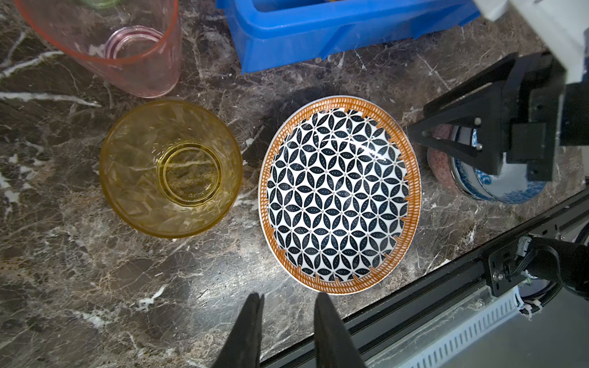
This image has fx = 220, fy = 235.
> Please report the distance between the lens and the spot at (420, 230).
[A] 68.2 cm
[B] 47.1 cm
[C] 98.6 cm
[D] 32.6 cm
D
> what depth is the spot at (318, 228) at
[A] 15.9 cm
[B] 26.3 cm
B
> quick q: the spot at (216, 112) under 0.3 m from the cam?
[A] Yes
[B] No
A
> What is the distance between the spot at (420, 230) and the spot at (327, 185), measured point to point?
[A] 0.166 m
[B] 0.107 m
A
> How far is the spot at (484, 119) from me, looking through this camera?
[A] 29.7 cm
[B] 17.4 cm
B
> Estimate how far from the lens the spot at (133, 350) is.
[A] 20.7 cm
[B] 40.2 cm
A
